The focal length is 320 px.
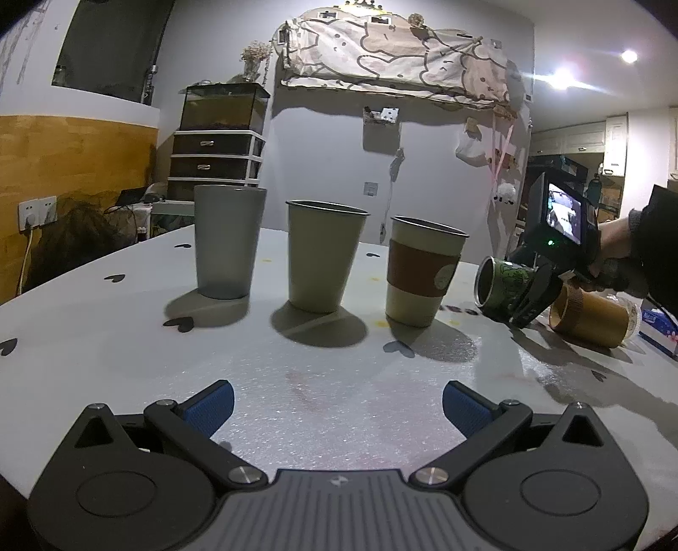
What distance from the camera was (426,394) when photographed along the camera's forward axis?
21.3 cm

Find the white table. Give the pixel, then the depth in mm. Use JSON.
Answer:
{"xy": [339, 382], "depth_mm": 214}

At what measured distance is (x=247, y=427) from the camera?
0.159 metres

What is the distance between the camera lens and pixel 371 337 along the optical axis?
0.936 feet

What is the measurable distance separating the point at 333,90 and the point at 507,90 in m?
0.723

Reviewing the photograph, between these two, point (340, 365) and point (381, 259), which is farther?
point (381, 259)

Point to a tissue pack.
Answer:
(659, 331)

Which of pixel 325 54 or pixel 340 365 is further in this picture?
pixel 325 54

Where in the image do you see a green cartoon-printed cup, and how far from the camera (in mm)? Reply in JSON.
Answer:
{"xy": [502, 289], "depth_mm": 372}

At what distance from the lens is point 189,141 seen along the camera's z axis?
0.954 meters

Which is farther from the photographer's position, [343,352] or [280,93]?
[280,93]

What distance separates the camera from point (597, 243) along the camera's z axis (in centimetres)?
21.8

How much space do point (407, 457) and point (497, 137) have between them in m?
1.364

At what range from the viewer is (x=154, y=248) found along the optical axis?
0.456 metres

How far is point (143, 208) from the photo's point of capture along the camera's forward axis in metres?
0.969

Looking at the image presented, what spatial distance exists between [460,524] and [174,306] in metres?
0.297

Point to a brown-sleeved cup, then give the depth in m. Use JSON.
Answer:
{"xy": [587, 314], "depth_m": 0.334}

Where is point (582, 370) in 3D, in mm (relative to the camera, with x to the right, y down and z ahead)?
(276, 68, 275)

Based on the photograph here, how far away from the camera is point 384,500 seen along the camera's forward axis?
53mm

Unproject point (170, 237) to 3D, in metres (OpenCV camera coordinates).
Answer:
(-0.320, -0.138, 0.537)

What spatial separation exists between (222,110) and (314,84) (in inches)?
14.73
